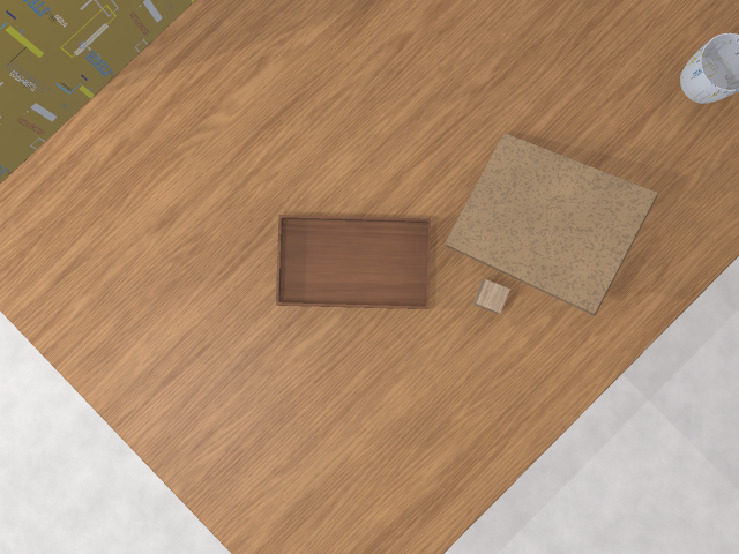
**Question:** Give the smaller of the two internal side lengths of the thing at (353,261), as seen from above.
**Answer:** 10 cm.

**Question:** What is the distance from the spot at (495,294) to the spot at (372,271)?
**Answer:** 15 cm.

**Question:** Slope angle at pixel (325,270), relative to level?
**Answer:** 0°.

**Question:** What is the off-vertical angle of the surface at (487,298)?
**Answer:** 90°.

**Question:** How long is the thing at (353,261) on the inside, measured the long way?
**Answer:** 18 cm.

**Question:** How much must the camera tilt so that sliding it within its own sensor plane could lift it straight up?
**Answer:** 87°.

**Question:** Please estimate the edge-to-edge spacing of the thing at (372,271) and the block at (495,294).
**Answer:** 5 cm.

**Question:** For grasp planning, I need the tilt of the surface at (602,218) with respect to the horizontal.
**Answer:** 21°.

